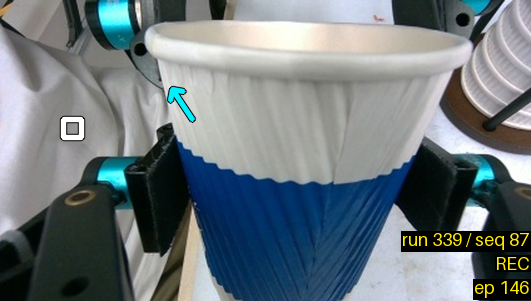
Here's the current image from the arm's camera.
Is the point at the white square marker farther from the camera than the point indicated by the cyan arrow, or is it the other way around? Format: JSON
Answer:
{"result": "point at the white square marker"}
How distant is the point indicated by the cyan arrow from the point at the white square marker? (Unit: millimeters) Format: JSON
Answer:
{"result_mm": 232}
